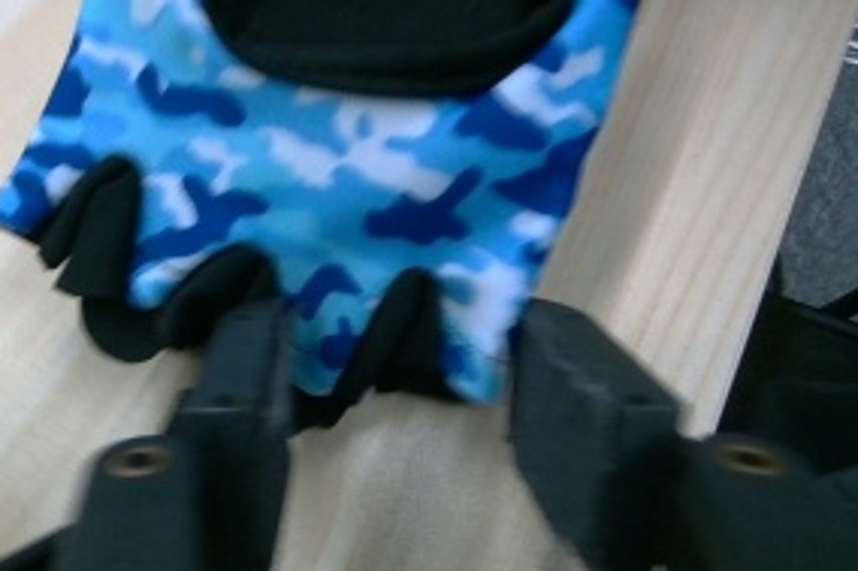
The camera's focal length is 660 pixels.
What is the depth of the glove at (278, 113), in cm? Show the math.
True size ~ 8.3 cm
Endpoints: (75, 43), (566, 212)
Apparent size = sqrt((566 - 75)**2 + (212 - 43)**2) = 519 px
Depth = focal length * true size / apparent size = 660 * 8.3 / 519 = 10.6 cm
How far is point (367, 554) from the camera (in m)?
0.108
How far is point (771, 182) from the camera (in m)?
0.134
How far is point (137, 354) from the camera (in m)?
0.103
